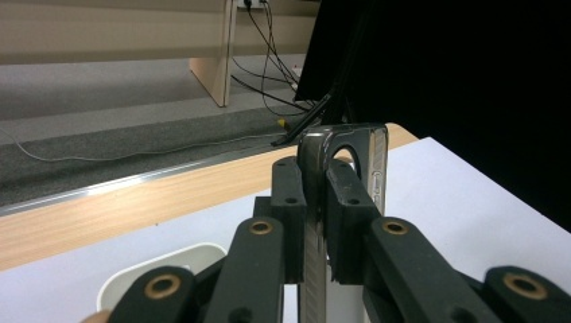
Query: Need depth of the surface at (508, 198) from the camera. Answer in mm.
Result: 540 mm
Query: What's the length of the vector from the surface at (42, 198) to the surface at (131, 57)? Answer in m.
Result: 0.753 m
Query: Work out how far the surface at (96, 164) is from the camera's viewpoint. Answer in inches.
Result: 52.0 in
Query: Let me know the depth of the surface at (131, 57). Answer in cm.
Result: 143.9 cm
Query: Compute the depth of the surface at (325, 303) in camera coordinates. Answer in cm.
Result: 10.4 cm
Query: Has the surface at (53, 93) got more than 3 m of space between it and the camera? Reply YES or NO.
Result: NO
